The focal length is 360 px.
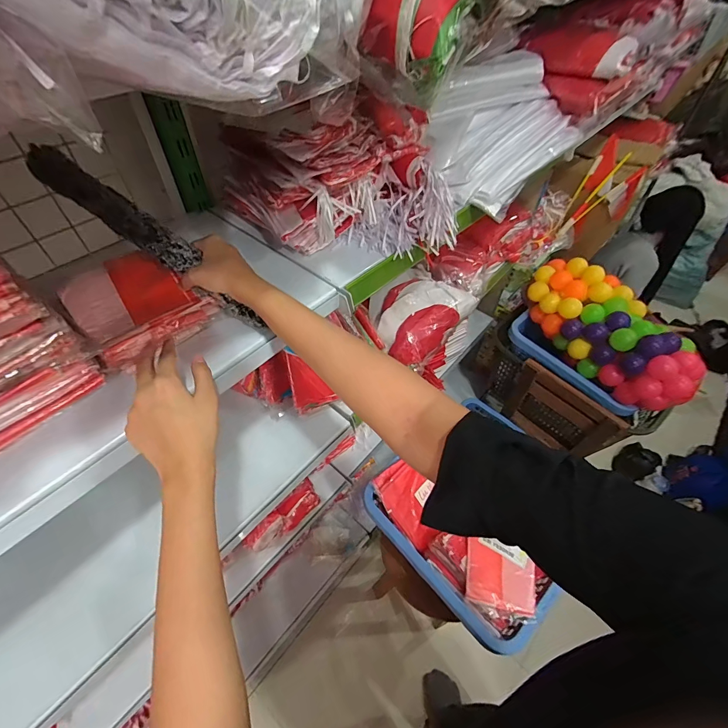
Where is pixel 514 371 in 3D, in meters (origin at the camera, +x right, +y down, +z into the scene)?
(0.506, 0.027, 1.224)

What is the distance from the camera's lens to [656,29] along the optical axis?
3.171 ft

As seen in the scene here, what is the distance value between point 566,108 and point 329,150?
769 mm

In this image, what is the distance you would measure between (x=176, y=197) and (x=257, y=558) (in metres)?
0.823

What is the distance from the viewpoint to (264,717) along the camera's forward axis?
3.513ft

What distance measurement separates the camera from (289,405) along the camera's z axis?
2.570 ft

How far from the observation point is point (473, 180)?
2.212ft

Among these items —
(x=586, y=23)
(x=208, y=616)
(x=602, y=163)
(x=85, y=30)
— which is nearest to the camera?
(x=85, y=30)

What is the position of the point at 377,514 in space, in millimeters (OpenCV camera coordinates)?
(31, 335, 812)

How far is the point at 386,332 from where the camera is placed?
829mm

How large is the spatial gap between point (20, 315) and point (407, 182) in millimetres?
540

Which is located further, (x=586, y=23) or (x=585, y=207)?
(x=585, y=207)

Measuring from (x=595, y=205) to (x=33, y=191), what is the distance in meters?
1.612

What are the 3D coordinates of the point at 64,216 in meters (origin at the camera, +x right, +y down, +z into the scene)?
(-0.444, -0.218, 0.540)

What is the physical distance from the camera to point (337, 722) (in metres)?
1.088

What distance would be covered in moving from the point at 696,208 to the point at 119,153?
2042 millimetres

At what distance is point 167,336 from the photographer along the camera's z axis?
40.7cm

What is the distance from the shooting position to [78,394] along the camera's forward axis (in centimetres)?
38.1

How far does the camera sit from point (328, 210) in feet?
1.744

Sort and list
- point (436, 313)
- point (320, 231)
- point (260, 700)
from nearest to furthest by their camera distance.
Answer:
point (320, 231) < point (436, 313) < point (260, 700)

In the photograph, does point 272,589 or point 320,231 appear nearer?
point 320,231

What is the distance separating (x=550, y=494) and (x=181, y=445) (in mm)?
304

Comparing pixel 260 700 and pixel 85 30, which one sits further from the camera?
pixel 260 700
